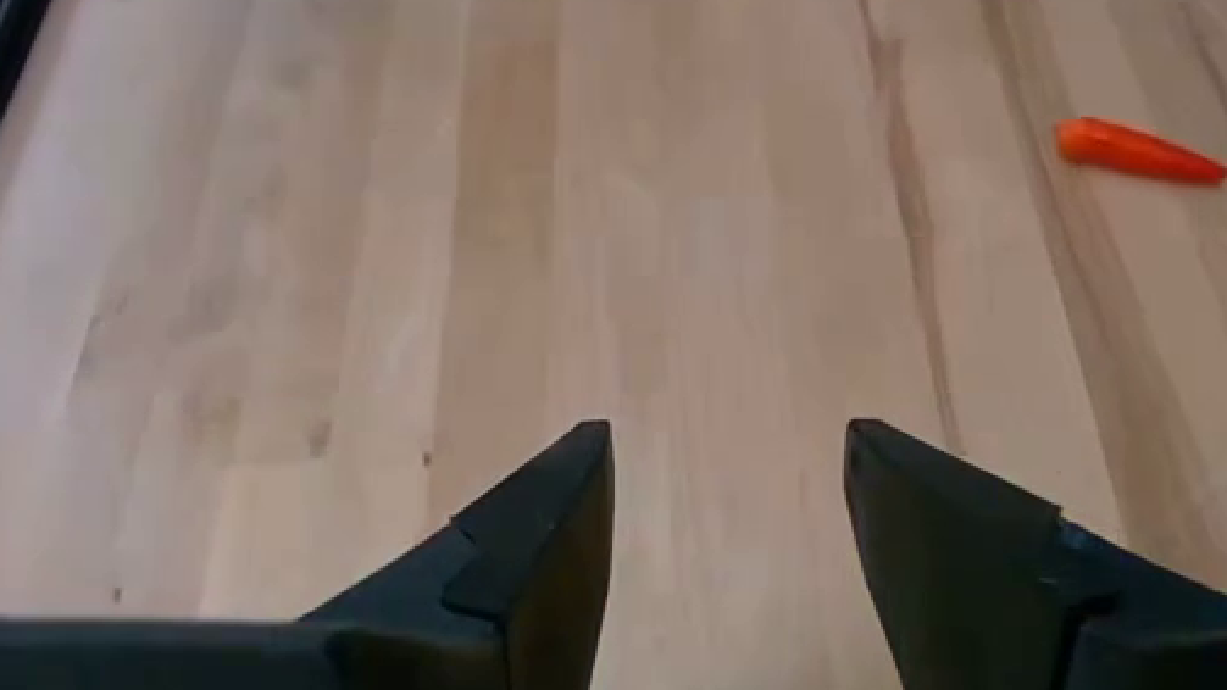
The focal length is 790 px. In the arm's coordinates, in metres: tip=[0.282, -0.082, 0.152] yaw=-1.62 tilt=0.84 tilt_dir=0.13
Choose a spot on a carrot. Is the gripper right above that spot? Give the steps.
Carrot: at (1098, 142)
Where the gripper would land: (791, 621)
Gap right in the image ≈ 0.121 m
Gap up in the image ≈ 0.156 m
Image right, in the arm's axes = (cos(yaw), sin(yaw)) = (cos(-1.62), sin(-1.62)) = (-0.049, -0.999)
Image up, in the arm's axes = (-sin(yaw), cos(yaw)) = (0.999, -0.049)
Move = gap right · image right + gap up · image up = 0.121 · (-0.049, -0.999) + 0.156 · (0.999, -0.049) = (0.150, -0.129) m
Target = tip + move = (0.282, -0.082) + (0.150, -0.129) = (0.432, -0.211) m
Length of the move = √(0.150² + (-0.129)²) = 0.198 m
Lined up (within 0.02 m)? 0.198 ≥ 0.02, so no
